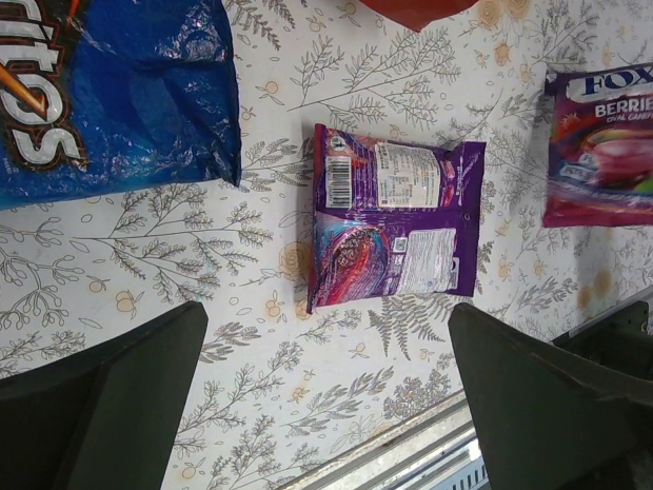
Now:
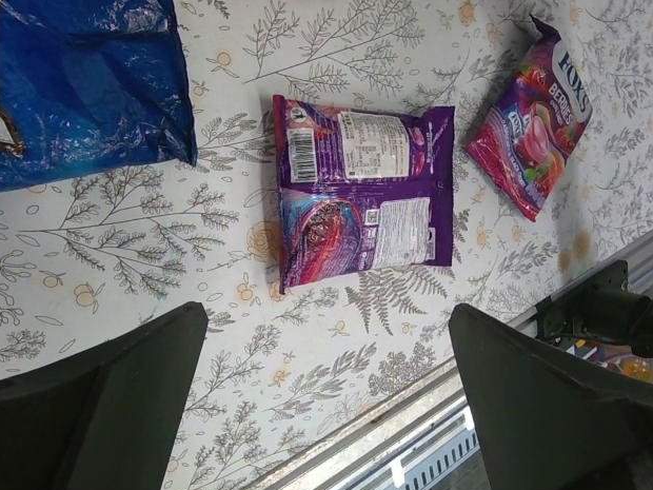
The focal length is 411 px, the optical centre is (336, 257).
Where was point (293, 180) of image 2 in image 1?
[328, 205]
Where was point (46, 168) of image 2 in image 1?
[105, 181]
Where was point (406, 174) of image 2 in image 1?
[435, 205]
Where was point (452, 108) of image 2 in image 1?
[483, 143]
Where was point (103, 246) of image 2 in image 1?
[146, 256]
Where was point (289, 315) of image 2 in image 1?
[312, 334]
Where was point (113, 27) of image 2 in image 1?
[176, 56]
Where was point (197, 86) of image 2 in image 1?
[245, 112]
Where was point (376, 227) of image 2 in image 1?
[403, 254]
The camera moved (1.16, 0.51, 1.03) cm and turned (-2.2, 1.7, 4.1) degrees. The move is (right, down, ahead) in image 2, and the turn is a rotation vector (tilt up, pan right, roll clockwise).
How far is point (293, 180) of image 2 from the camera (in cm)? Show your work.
Match in image 1: (328, 205)
Lens distortion: small
Without the rotation = (328, 205) rotated by (2.2, -1.7, -4.1) degrees = (311, 190)
Shift in x = 311 - 293 = 18 px
Pixels from centre = 311 - 336 = -25 px
Depth = (focal length × move right - pixels from centre × move ahead) / shift = (411 × 1.16 - (-25) × 1.03) / 18 = (476.76 - (-25.75)) / 18 = 502.51 / 18 = 27.9 cm
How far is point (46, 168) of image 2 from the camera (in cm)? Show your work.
Match in image 1: (105, 181)
Lens distortion: small
Without the rotation = (105, 181) rotated by (2.2, -1.7, -4.1) degrees = (81, 181)
Shift in x = 81 - 46 = 35 px
Pixels from centre = 81 - 336 = -255 px
Depth = (focal length × move right - pixels from centre × move ahead) / shift = (411 × 1.16 - (-255) × 1.03) / 35 = (476.76 - (-262.65)) / 35 = 739.41 / 35 = 21.1 cm
